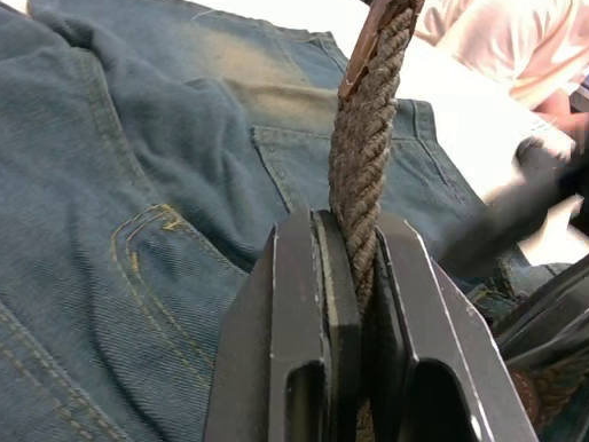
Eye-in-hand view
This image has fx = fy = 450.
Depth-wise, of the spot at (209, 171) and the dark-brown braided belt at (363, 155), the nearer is the dark-brown braided belt at (363, 155).
